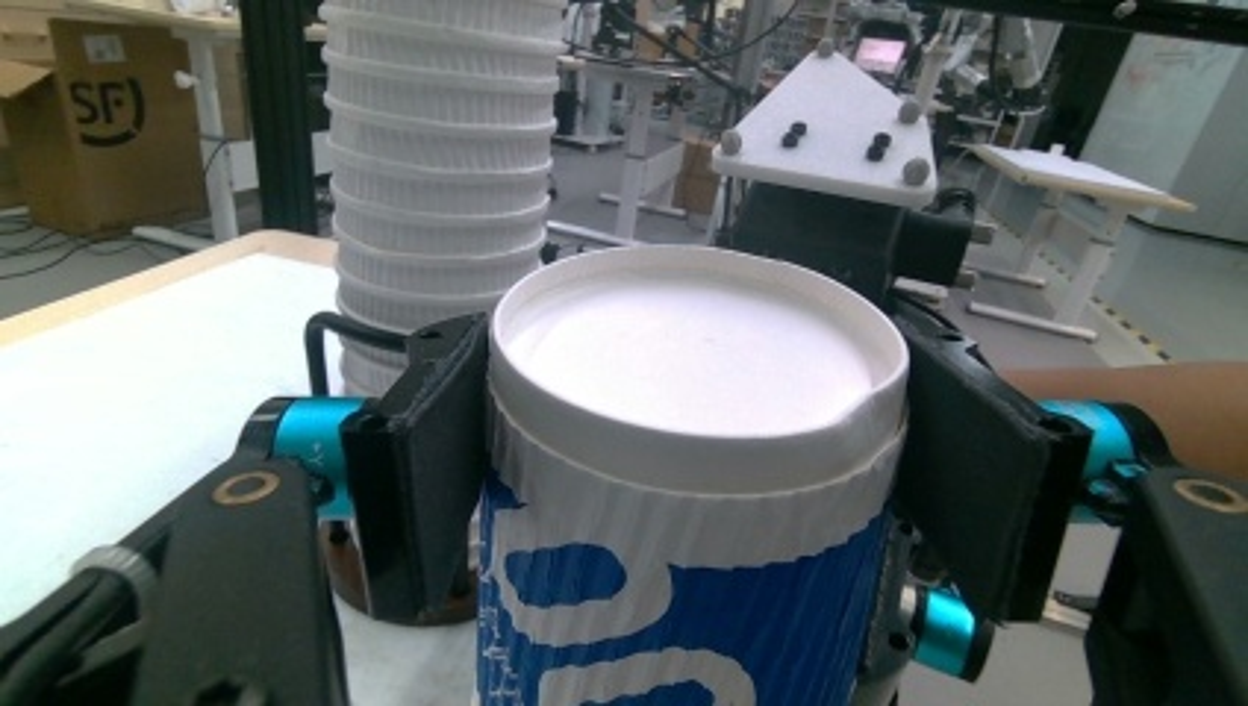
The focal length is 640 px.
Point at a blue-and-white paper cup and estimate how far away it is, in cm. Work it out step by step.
Pixel: (699, 369)
Opposite edges: (494, 471), (891, 486)
Span in the image = sqrt((891 - 494)^2 + (486 - 471)^2) = 397 px
Real span ≈ 5.3 cm
Depth = focal length * real span / span in the image = 640 * 5.3 / 397 = 8.5 cm
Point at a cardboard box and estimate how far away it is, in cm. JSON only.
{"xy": [98, 110], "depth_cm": 197.0}
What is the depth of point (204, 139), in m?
1.932
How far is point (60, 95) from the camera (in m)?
1.876
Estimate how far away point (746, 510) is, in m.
0.073
